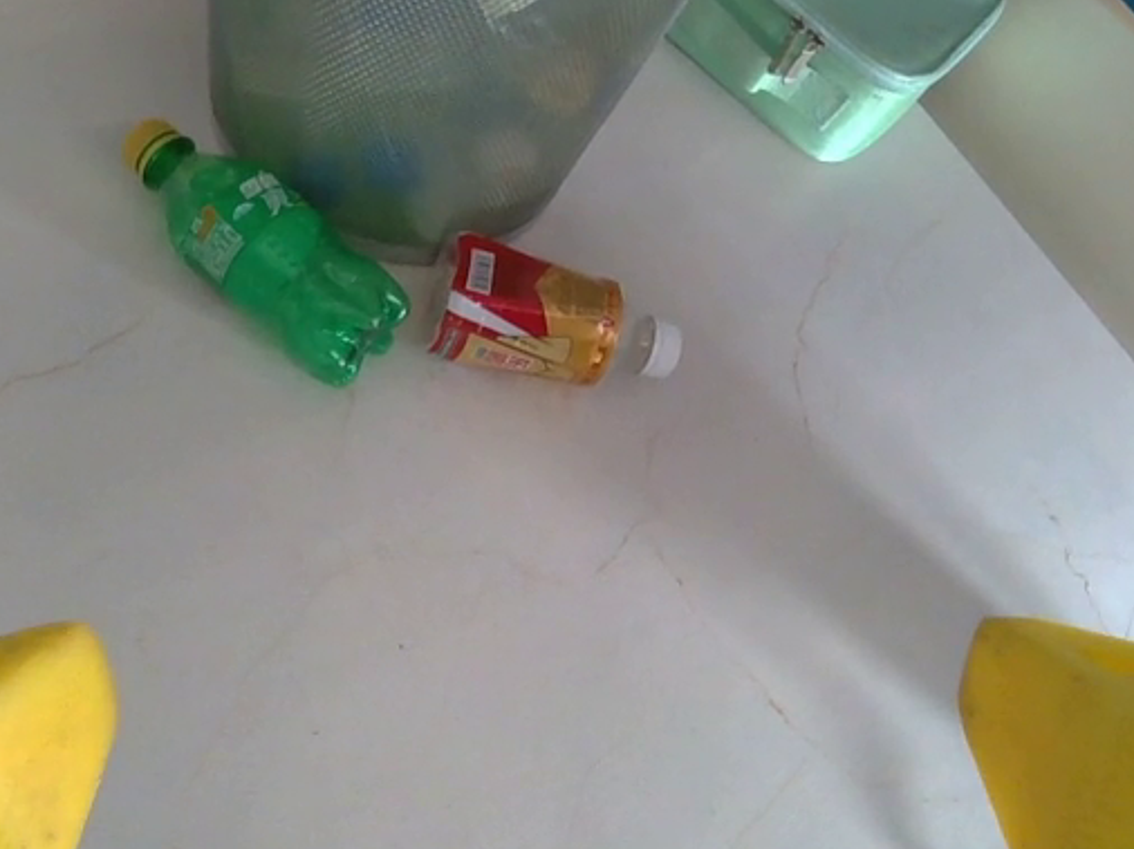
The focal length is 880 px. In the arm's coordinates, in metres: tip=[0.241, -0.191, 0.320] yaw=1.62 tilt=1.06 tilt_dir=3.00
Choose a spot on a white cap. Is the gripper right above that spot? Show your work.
White cap: pixel (666, 350)
Spot straight below the gripper: (281, 840)
Offset right in the image ~ 0.162 m
Offset up in the image ~ 0.226 m
Image right, in the arm's axes = (cos(yaw), sin(yaw)) = (cos(1.62), sin(1.62)) = (-0.049, 0.999)
Image up, in the arm's axes = (-sin(yaw), cos(yaw)) = (-0.999, -0.049)
Move = offset right * image right + offset up * image up = 0.162 * (-0.049, 0.999) + 0.226 * (-0.999, -0.049) = (-0.234, 0.151) m
Target = tip + move = (0.241, -0.191) + (-0.234, 0.151) = (0.007, -0.040) m
Length of the move = sqrt((-0.234)**2 + 0.151**2) = 0.278 m
Lined up (within 0.02 m)? 0.278 >= 0.02, so no
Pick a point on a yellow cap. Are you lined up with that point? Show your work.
Yellow cap: pixel (149, 137)
Spot straight below the gripper: (281, 840)
Offset right in the image ~ -0.110 m
Offset up in the image ~ 0.295 m
Image right, in the arm's axes = (cos(yaw), sin(yaw)) = (cos(1.62), sin(1.62)) = (-0.049, 0.999)
Image up, in the arm's axes = (-sin(yaw), cos(yaw)) = (-0.999, -0.049)
Move = offset right * image right + offset up * image up = -0.110 * (-0.049, 0.999) + 0.295 * (-0.999, -0.049) = (-0.289, -0.124) m
Target = tip + move = (0.241, -0.191) + (-0.289, -0.124) = (-0.048, -0.315) m
Length of the move = sqrt((-0.289)**2 + (-0.124)**2) = 0.314 m
Lined up (within 0.02 m)? 0.314 >= 0.02, so no
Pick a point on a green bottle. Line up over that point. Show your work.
Green bottle: pixel (243, 229)
Spot straight below the gripper: (281, 840)
Offset right in the image ~ -0.056 m
Offset up in the image ~ 0.239 m
Image right, in the arm's axes = (cos(yaw), sin(yaw)) = (cos(1.62), sin(1.62)) = (-0.049, 0.999)
Image up, in the arm's axes = (-sin(yaw), cos(yaw)) = (-0.999, -0.049)
Move = offset right * image right + offset up * image up = -0.056 * (-0.049, 0.999) + 0.239 * (-0.999, -0.049) = (-0.236, -0.068) m
Target = tip + move = (0.241, -0.191) + (-0.236, -0.068) = (0.005, -0.259) m
Length of the move = sqrt((-0.236)**2 + (-0.068)**2) = 0.246 m
Lined up already (within 0.02 m)? 0.246 >= 0.02, so no
